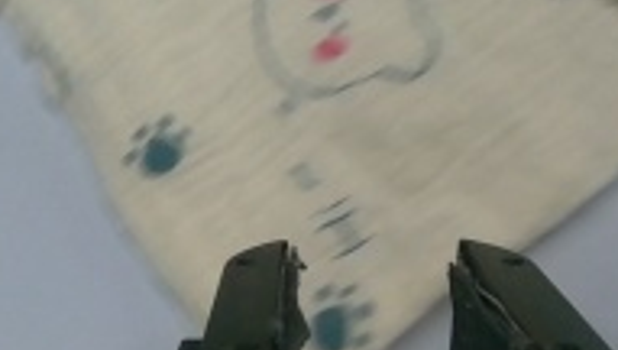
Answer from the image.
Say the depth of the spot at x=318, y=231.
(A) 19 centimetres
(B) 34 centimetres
(A)
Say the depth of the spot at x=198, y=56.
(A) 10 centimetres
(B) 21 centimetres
(B)
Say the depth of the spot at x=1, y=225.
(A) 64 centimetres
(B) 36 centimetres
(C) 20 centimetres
(C)
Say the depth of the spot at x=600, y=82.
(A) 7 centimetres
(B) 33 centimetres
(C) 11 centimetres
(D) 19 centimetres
(D)
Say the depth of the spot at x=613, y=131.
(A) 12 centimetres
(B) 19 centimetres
(B)
